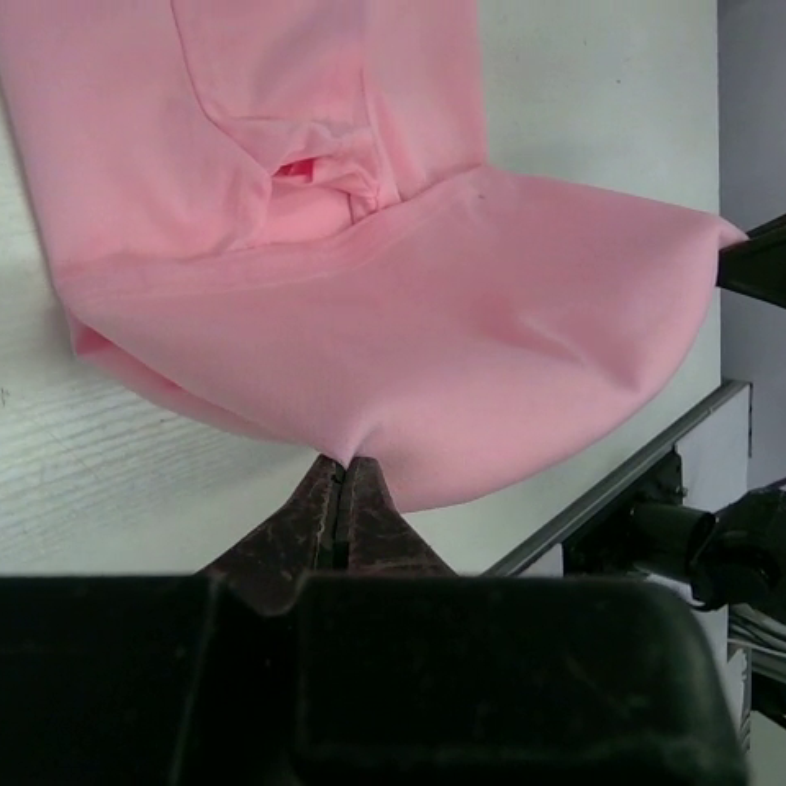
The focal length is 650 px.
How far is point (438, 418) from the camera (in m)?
0.17
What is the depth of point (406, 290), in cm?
26.5
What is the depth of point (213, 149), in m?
0.25
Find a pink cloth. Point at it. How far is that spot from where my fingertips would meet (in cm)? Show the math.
Where the fingertips would meet: at (349, 471), depth ≈ 14.9 cm
Pink cloth: at (292, 249), depth ≈ 28.1 cm
Forward = object depth - fingertip depth = 28.1 - 14.9 = 13.2 cm
Right of the fingertips ≈ -3.0 cm
Down from the fingertips ≈ -8.2 cm
Distance = sqrt(forward^2 + right^2 + down^2) = sqrt(13.2^2 + (-3.0)^2 + (-8.2)^2) = 15.8 cm
